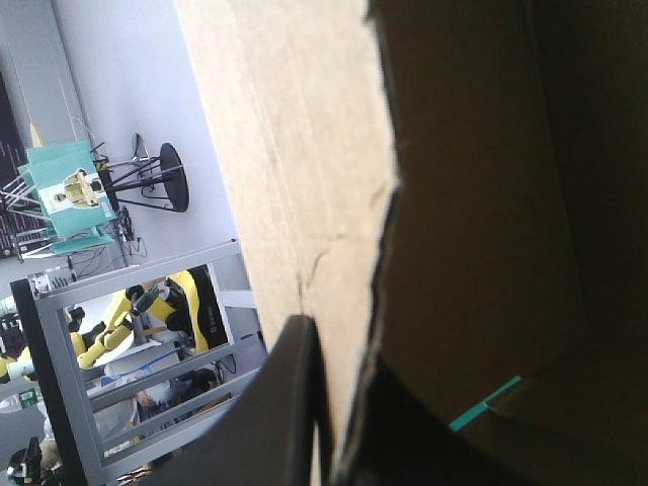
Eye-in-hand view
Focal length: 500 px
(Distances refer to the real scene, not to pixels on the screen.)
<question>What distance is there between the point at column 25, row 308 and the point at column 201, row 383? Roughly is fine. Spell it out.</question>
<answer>One hundred ninety-eight centimetres</answer>
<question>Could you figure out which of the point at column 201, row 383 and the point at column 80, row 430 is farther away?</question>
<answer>The point at column 201, row 383</answer>
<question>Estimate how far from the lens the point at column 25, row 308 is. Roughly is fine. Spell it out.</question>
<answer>One hundred fifty-two centimetres</answer>
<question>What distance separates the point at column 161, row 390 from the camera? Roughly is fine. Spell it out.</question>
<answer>Three hundred twenty-three centimetres</answer>
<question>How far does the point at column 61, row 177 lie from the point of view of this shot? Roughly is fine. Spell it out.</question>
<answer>Three hundred thirteen centimetres</answer>
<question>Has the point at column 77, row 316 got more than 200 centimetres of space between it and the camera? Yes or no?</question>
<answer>Yes</answer>
